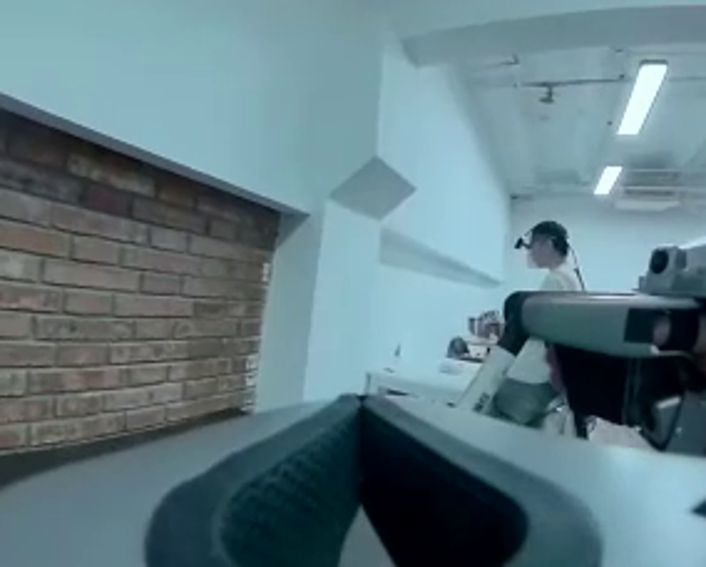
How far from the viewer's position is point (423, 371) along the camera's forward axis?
6.907ft

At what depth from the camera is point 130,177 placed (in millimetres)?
776

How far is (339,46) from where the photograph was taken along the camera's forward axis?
1152 mm

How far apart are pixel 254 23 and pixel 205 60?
228 mm

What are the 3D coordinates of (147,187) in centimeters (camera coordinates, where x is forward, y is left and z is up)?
(82.1, 50.0, 21.8)

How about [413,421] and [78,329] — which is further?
[78,329]

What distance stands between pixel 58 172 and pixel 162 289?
381mm

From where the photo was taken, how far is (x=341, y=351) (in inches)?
53.28

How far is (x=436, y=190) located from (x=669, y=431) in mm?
2220

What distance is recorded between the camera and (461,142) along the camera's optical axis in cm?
275.7

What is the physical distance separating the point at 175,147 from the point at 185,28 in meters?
0.281

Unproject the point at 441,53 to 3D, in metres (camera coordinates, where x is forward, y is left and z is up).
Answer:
(1.263, -0.352, 0.887)

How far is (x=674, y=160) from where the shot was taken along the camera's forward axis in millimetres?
3789

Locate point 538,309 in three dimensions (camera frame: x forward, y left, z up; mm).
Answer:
(210, -108, -18)

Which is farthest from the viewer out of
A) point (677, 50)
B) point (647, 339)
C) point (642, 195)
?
point (642, 195)

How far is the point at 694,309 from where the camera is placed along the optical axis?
17.6cm

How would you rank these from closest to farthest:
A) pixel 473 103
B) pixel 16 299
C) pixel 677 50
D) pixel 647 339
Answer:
pixel 647 339 → pixel 16 299 → pixel 677 50 → pixel 473 103

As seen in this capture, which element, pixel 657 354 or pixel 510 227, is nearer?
pixel 657 354

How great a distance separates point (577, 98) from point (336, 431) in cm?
383.3

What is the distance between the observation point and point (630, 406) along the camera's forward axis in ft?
0.761

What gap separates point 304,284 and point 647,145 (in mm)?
4600

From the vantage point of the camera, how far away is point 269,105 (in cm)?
95.3

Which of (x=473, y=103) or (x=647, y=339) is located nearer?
(x=647, y=339)
